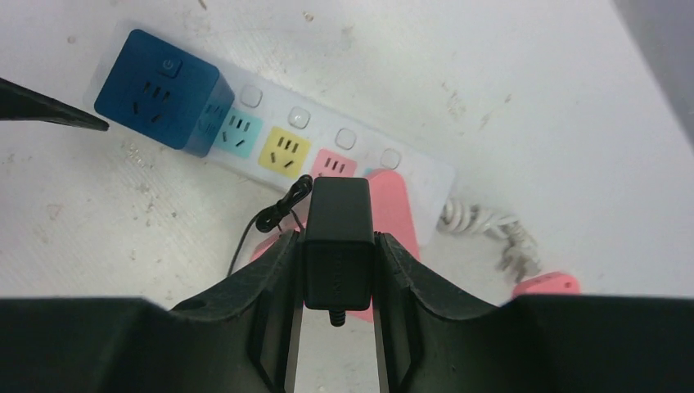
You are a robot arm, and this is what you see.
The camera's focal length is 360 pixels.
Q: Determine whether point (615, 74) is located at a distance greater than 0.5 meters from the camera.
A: no
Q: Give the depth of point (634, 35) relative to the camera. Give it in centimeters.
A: 37.1
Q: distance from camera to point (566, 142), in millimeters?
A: 359
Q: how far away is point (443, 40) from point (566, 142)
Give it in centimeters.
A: 16.3
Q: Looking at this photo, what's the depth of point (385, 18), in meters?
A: 0.330
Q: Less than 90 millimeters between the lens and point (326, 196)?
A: no
